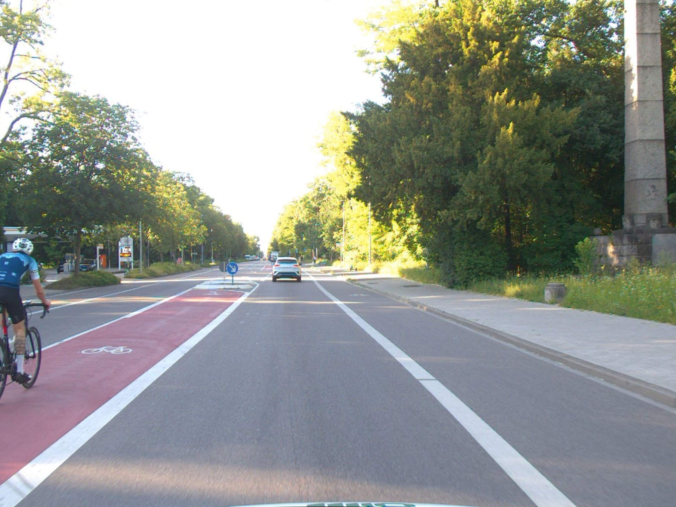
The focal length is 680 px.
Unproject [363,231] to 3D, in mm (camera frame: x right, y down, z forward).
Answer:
(2780, -2278, 74104)

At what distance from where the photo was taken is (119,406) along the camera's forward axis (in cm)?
683

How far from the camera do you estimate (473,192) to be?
928 inches

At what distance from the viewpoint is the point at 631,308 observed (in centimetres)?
1577

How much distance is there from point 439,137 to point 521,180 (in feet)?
11.0

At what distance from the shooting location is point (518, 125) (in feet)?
82.6

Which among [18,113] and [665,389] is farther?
[18,113]

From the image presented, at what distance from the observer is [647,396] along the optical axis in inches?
304

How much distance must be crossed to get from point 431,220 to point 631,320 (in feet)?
53.0

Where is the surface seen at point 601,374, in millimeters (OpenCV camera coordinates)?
(3429, 1513, 8977)

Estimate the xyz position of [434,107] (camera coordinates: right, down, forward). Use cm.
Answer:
(376, -544, 2677)

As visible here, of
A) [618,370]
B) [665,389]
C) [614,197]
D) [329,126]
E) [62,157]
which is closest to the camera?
[665,389]

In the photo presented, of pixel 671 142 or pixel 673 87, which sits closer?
pixel 673 87

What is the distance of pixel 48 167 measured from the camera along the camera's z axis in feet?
133

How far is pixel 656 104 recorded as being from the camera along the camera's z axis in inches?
998

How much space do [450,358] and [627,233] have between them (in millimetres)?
16424

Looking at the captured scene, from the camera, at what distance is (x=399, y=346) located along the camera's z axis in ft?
38.1

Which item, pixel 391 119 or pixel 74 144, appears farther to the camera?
pixel 74 144

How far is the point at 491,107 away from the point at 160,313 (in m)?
13.5

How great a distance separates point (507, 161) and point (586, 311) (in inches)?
337

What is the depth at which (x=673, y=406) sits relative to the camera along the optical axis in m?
7.16

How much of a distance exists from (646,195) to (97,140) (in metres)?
28.8

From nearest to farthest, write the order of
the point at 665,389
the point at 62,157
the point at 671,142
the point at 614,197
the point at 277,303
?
the point at 665,389
the point at 277,303
the point at 671,142
the point at 614,197
the point at 62,157
